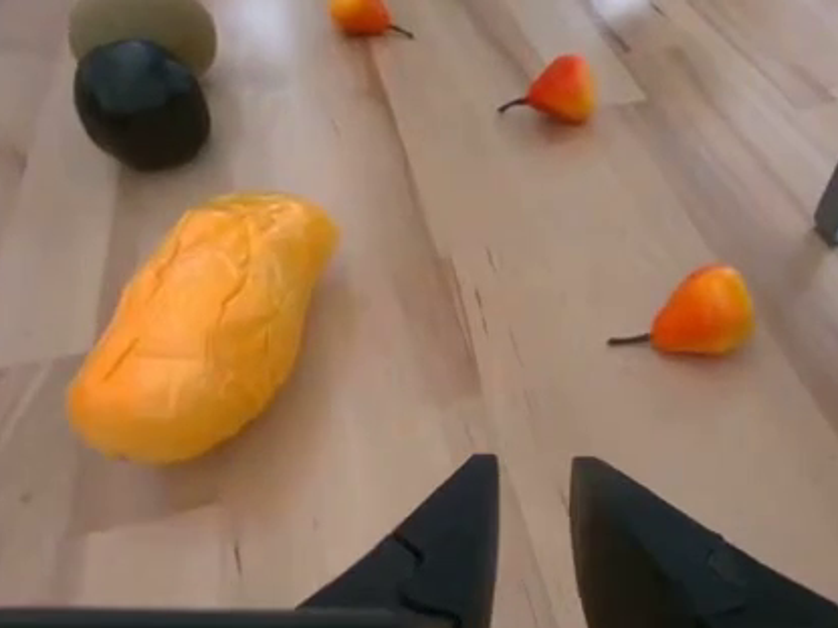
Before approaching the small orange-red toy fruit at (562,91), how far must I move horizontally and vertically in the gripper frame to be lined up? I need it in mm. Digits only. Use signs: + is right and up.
+27, +70
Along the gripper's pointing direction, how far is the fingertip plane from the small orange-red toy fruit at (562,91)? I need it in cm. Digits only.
25.4
